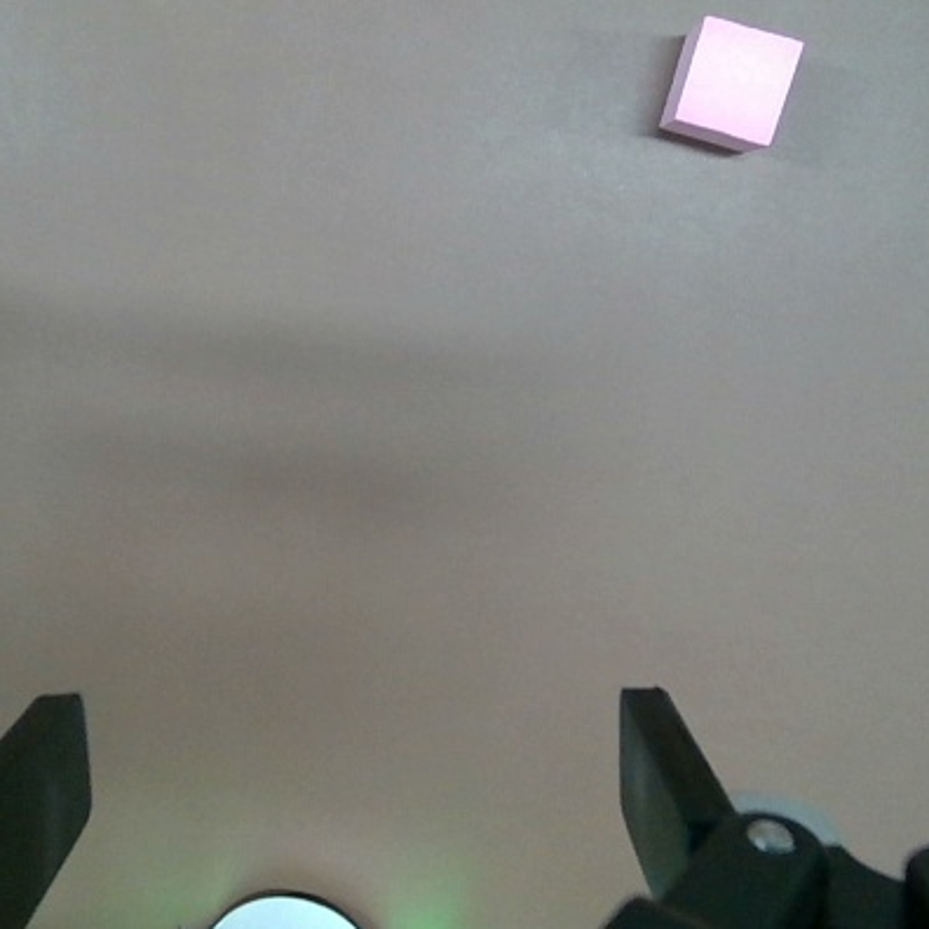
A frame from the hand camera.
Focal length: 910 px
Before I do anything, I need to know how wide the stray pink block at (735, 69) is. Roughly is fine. The stray pink block at (735, 69) has a width of 6 cm.
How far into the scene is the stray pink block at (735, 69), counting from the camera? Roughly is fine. The estimated depth of the stray pink block at (735, 69) from the camera is 53 cm.
